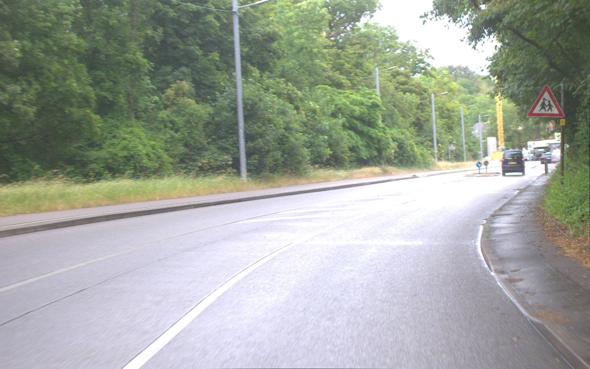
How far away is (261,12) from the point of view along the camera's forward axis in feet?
183

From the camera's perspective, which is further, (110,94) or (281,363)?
(110,94)

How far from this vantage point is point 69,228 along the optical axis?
75.0 ft

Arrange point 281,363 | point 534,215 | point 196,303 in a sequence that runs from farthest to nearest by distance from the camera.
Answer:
point 534,215, point 196,303, point 281,363

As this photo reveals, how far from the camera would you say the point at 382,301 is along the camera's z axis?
39.4 feet

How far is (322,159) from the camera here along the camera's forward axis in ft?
218

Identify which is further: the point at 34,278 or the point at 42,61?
the point at 42,61

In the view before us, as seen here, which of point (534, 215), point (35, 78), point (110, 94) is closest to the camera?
point (534, 215)

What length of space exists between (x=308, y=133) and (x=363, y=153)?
19212mm

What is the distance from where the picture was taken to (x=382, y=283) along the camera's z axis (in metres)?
13.6

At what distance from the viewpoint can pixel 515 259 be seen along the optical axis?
15.6m

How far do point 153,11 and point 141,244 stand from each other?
33.0 metres

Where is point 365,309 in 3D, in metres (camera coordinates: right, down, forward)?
(0.77, 1.35, 11.16)

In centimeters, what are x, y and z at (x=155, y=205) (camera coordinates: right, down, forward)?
(-420, 74, 3201)

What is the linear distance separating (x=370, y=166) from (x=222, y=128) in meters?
31.1

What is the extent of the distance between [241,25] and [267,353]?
46.9 metres

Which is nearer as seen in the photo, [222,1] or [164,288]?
[164,288]

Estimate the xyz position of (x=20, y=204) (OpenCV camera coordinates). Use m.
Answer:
(-7.25, 0.64, 27.95)

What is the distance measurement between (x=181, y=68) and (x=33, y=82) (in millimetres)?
9300

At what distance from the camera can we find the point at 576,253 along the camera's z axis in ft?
51.0

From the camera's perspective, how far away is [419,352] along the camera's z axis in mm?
8789

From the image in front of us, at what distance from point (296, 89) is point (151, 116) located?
719 inches

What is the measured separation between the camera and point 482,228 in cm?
2357
